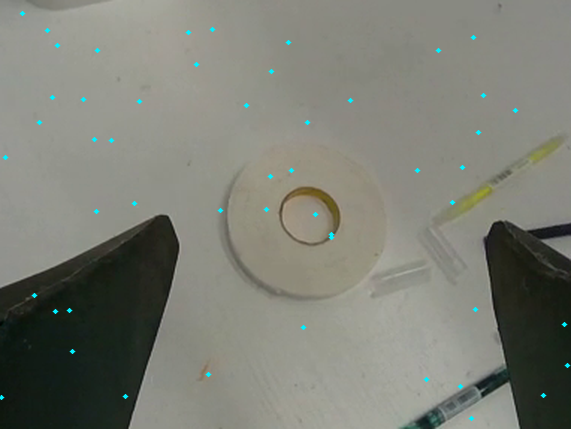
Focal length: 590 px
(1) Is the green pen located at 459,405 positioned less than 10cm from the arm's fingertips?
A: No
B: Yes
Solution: A: No
